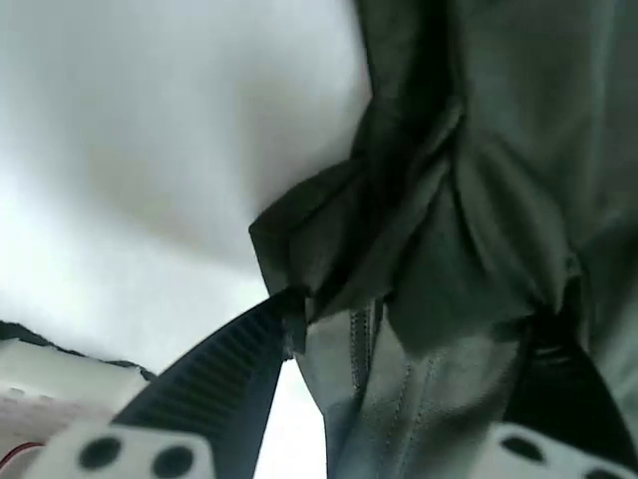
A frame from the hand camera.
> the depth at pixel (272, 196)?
Around 10.7 cm.
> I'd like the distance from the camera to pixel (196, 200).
Around 11.1 cm.
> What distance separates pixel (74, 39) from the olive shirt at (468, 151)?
Around 8.5 cm.
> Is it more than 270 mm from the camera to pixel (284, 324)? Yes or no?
No.
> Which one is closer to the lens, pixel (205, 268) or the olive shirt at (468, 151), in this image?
The olive shirt at (468, 151).
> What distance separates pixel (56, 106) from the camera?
Around 10.2 cm.
